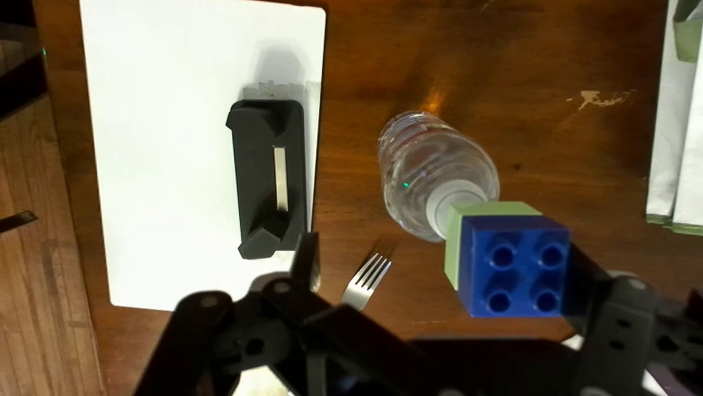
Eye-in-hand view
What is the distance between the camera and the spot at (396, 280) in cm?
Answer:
41.2
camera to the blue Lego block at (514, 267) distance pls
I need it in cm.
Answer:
13.1
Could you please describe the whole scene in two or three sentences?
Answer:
A camera looks down on a brown wooden table, with a black gripper along the bottom edge next to a blue and pale green block. A clear bottle with a white cap and a metal fork are near the middle, and a black object rests on a white rectangular board to the left. Some white and green material is at the upper right, and a wooden floor shows at the far left.
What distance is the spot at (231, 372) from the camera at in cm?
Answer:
11.1
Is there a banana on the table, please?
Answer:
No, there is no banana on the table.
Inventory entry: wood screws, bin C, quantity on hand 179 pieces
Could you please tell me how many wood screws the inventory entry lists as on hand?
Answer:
The entry lists 179 pieces on hand.
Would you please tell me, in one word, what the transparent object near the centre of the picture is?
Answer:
Bottle.
